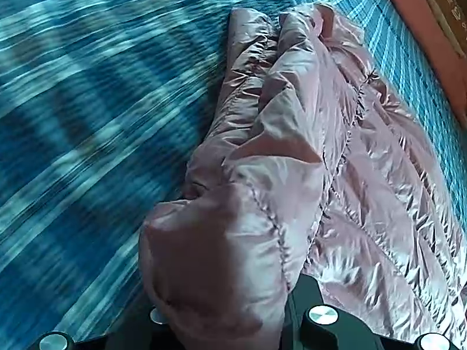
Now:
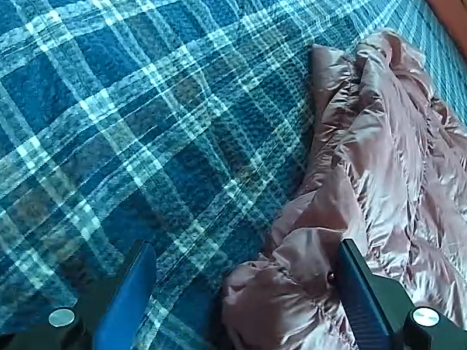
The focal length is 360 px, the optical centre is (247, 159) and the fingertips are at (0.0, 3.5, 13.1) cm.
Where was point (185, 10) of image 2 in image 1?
out of view
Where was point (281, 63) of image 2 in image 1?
[167, 28]
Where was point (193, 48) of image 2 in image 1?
[50, 6]
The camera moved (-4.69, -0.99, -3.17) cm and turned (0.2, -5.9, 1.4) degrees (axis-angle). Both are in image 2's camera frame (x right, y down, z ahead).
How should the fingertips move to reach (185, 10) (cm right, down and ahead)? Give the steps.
Match in image 1: out of view, so can't triangulate
Depth ≈ 17.2 cm
Right of the camera ≈ -3.2 cm
Down from the camera ≈ -7.6 cm
From the fingertips = (right, down, depth) − fingertips = (-3.2, -7.6, 17.2) − (0.0, 3.5, 13.1) = (-3.2, -11.1, 4.1) cm
Would the fingertips close on that exact spot? no
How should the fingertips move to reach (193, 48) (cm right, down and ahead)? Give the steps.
Match in image 1: (50, 6)
Lens distortion: too large to triangulate
Depth ≈ 16.7 cm
Right of the camera ≈ -2.6 cm
Down from the camera ≈ -5.4 cm
From the fingertips = (right, down, depth) − fingertips = (-2.6, -5.4, 16.7) − (0.0, 3.5, 13.1) = (-2.6, -8.9, 3.6) cm
Would the fingertips close on that exact spot? no
